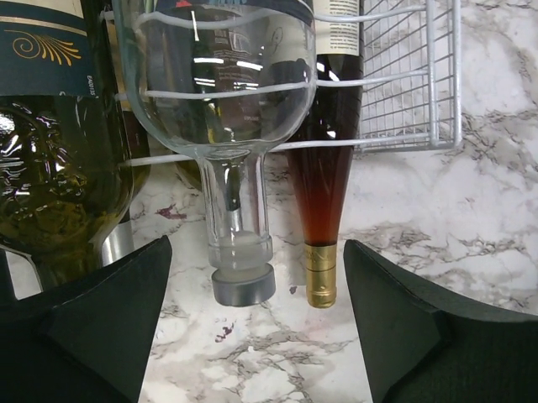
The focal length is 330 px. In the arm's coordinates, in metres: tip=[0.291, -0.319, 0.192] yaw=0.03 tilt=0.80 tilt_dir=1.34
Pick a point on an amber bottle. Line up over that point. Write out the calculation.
Amber bottle: at (319, 193)
Where the gripper would land: (250, 240)
Error right in the picture ≈ 0.080 m
Error up in the picture ≈ 0.016 m
Picture right, in the arm's axes = (cos(yaw), sin(yaw)) = (cos(0.03), sin(0.03)) = (1.000, 0.030)
Picture up, in the arm's axes = (-sin(yaw), cos(yaw)) = (-0.030, 1.000)
Move = error right × picture right + error up × picture up = 0.080 × (1.000, 0.030) + 0.016 × (-0.030, 1.000) = (0.080, 0.018) m
Goal = tip + move = (0.291, -0.319) + (0.080, 0.018) = (0.371, -0.301) m
Distance to move = √(0.080² + 0.018²) = 0.082 m
Lined up to begin with (within 0.02 m)? 0.082 ≥ 0.02, so no
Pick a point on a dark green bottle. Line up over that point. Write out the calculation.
Dark green bottle: at (50, 168)
Where the gripper would land: (250, 240)
Error right in the picture ≈ -0.084 m
Error up in the picture ≈ 0.036 m
Picture right, in the arm's axes = (cos(yaw), sin(yaw)) = (cos(0.03), sin(0.03)) = (1.000, 0.030)
Picture up, in the arm's axes = (-sin(yaw), cos(yaw)) = (-0.030, 1.000)
Move = error right × picture right + error up × picture up = -0.084 × (1.000, 0.030) + 0.036 × (-0.030, 1.000) = (-0.085, 0.033) m
Goal = tip + move = (0.291, -0.319) + (-0.085, 0.033) = (0.206, -0.286) m
Distance to move = √((-0.085)² + 0.033²) = 0.091 m
Lined up to begin with (within 0.02 m)? 0.091 ≥ 0.02, so no
